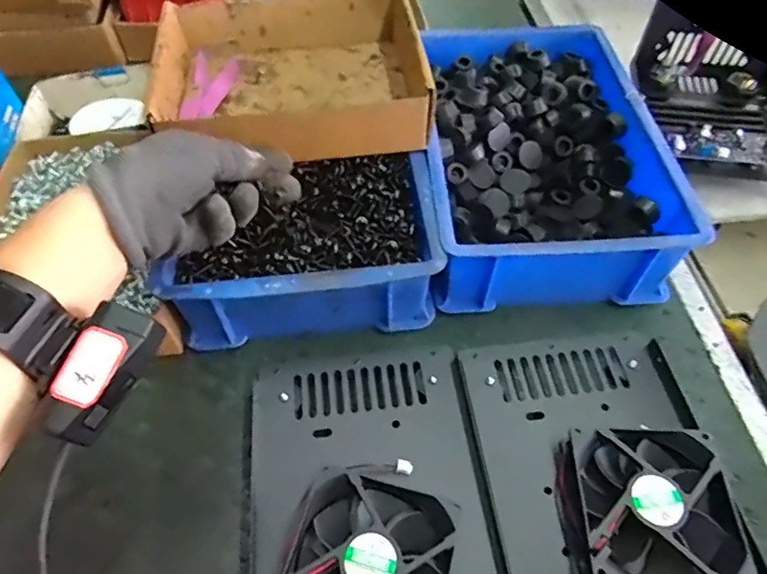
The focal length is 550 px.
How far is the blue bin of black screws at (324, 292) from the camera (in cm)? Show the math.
Opposite edges: (149, 289), (428, 168)
True size ≈ 24.5 cm
Size in pixels = sqrt((428 - 149)^2 + (289 - 168)^2) = 304 px
Depth = focal length * true size / size in pixels = 550 * 24.5 / 304 = 44.3 cm
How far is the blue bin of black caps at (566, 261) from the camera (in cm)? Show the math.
Opposite edges: (438, 230), (714, 230)
True size ≈ 25.3 cm
Size in pixels = 714 - 438 = 276 px
Depth = focal length * true size / size in pixels = 550 * 25.3 / 276 = 50.4 cm
